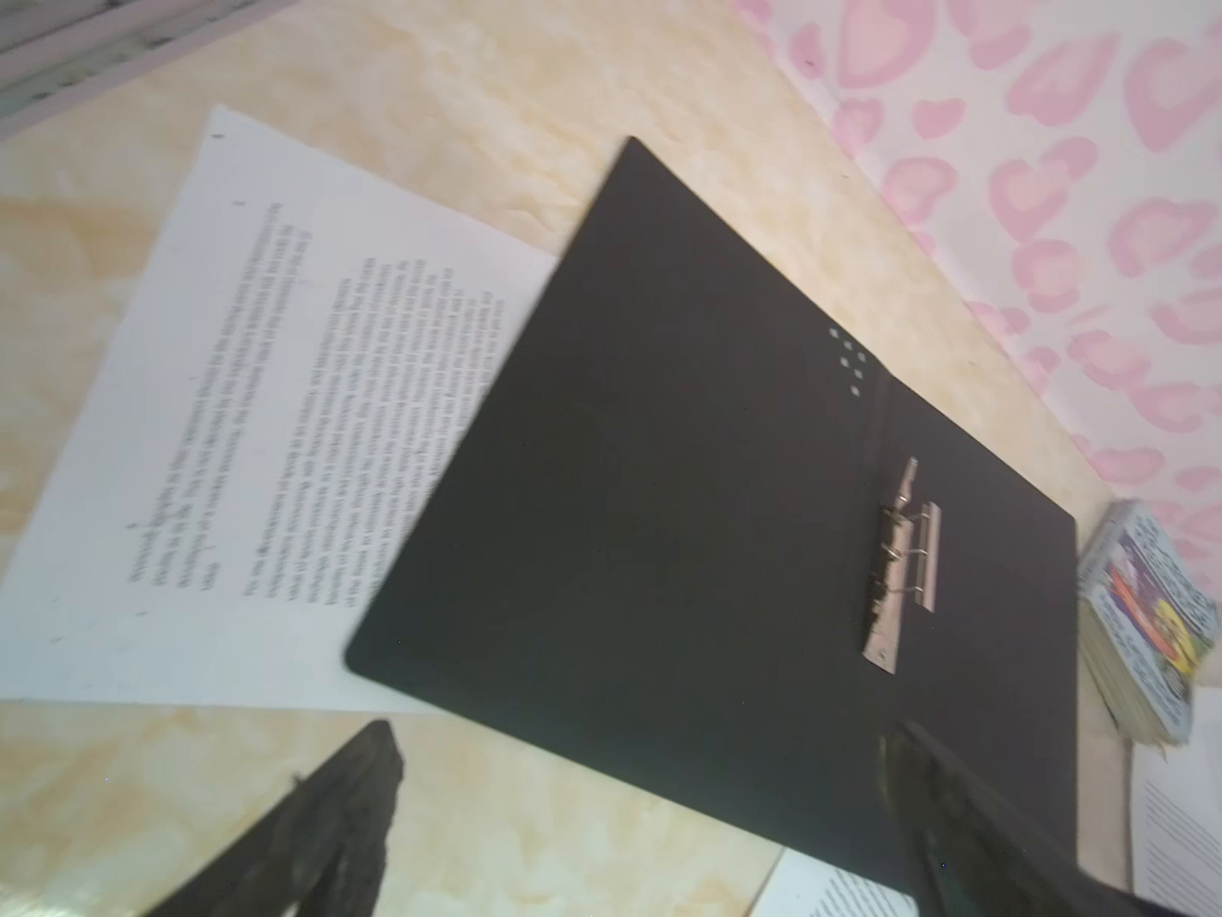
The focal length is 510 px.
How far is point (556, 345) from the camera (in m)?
0.260
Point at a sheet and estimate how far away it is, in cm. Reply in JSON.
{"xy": [327, 313], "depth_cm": 21.3}
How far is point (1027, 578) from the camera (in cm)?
42.1
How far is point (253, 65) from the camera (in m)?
0.223
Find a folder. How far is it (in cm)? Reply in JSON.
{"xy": [627, 597], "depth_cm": 24.7}
